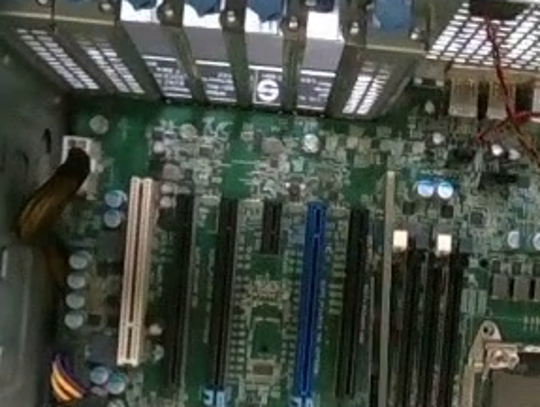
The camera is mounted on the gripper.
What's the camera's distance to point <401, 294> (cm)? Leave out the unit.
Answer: 35
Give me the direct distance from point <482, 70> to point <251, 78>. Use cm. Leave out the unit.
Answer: 10
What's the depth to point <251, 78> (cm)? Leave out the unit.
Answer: 31
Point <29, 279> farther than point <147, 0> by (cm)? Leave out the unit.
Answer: 9
